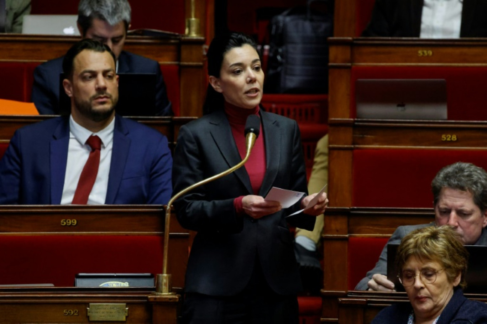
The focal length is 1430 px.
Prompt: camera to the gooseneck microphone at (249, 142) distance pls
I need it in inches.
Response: That's 166.4in.

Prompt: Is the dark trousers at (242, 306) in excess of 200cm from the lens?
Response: yes

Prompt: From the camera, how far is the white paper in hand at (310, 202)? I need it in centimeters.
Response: Around 418.3cm.

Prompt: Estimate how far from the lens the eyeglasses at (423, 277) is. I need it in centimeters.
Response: The eyeglasses at (423, 277) sits about 419.5cm away.

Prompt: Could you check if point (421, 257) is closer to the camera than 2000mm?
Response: no

